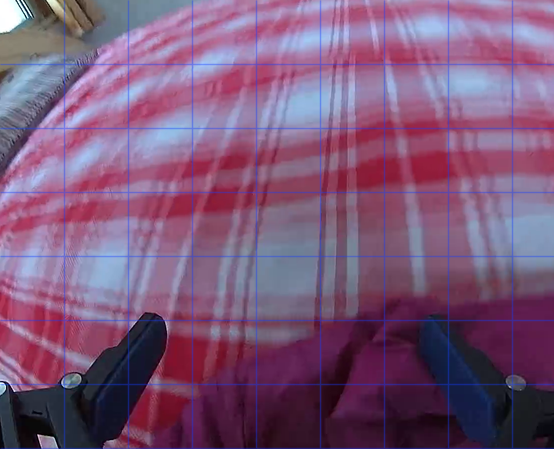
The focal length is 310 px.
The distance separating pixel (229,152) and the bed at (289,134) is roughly 5.7 centimeters.
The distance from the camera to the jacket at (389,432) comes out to 9.8 centimeters.
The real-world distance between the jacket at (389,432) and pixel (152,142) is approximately 34.5 centimeters.
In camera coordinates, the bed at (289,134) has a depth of 25.8 centimeters.
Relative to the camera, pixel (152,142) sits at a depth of 32.5 centimeters.
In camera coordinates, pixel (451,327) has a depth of 8.6 centimeters.
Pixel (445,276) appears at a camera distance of 15.0 centimeters.
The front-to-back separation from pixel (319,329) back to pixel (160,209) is 9.4 centimeters.
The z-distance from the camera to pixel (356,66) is 28.8 centimeters.
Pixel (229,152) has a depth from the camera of 27.0 centimeters.
